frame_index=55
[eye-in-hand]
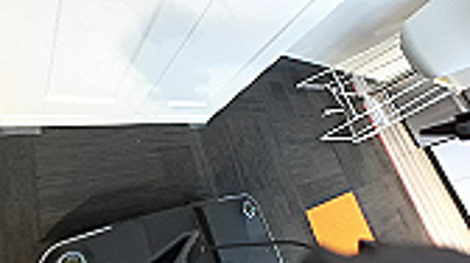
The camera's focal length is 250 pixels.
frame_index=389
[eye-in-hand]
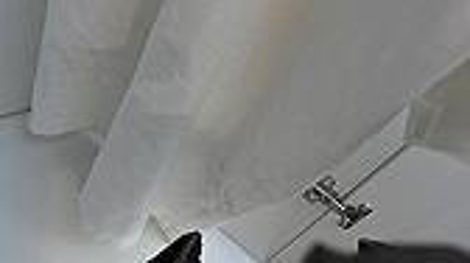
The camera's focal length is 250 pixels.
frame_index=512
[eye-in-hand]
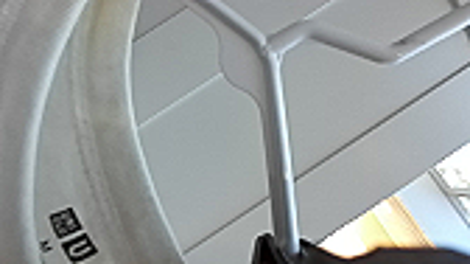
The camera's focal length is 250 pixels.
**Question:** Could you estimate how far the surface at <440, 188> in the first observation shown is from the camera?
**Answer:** about 2.98 m

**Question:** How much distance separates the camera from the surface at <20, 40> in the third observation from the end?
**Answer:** about 0.55 m

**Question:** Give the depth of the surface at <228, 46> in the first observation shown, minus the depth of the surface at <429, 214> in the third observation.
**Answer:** -1.73 m

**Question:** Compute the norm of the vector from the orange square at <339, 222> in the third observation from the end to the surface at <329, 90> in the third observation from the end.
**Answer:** about 1.28 m

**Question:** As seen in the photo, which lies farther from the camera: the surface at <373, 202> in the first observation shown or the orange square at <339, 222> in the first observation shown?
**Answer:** the surface at <373, 202> in the first observation shown

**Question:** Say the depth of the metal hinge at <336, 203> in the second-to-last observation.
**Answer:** about 0.37 m

